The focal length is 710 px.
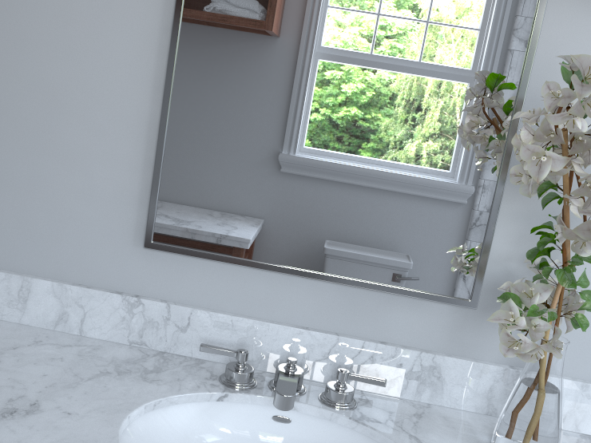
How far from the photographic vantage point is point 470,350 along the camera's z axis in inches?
58.5

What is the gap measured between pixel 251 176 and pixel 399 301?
1.31ft

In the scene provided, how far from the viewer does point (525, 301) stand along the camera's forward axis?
1.23 meters

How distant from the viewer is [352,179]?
4.64 ft

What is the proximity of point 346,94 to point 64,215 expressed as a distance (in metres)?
0.65

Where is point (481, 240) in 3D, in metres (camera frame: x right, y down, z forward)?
(0.37, 0.04, 1.42)

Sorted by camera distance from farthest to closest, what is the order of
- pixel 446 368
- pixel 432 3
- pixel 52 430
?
pixel 446 368 > pixel 432 3 > pixel 52 430

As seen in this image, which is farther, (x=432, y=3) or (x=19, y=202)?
(x=19, y=202)

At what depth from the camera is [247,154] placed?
1.42 meters

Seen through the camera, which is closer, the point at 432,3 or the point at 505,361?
the point at 432,3

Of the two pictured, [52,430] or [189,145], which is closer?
[52,430]

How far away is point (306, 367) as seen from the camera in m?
1.50

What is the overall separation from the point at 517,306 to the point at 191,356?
2.23 feet

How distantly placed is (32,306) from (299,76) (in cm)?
76

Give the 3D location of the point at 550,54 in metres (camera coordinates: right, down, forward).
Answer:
(0.49, -0.32, 1.37)

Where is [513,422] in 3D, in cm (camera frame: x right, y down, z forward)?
(40, 37, 130)

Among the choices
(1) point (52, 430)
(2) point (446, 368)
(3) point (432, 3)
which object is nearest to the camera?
(1) point (52, 430)

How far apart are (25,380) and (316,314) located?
1.93 feet

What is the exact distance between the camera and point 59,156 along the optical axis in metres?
1.47

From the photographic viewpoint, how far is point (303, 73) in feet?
4.54

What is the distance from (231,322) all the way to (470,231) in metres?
0.53

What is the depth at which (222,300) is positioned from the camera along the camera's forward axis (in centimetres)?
150

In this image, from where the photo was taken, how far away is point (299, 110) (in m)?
1.40
